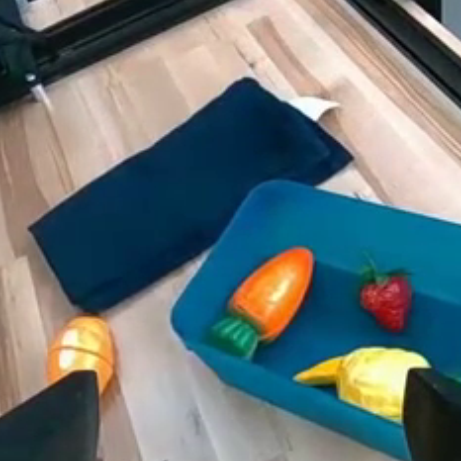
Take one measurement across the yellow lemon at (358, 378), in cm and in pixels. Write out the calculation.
True span ~ 3.3 cm
Endpoints: (349, 402), (371, 347)
Span in the image = sqrt((371 - 349)**2 + (402 - 347)**2) = 59 px
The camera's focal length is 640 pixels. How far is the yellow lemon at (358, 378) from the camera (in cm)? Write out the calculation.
Distance = focal length * true span / span in the image = 640 * 3.3 / 59 = 35.8 cm
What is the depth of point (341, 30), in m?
0.593
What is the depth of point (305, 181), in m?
0.491
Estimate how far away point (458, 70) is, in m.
0.508
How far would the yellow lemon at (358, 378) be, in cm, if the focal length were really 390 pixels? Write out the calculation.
Distance = focal length * true span / span in the image = 390 * 3.3 / 59 = 21.8 cm
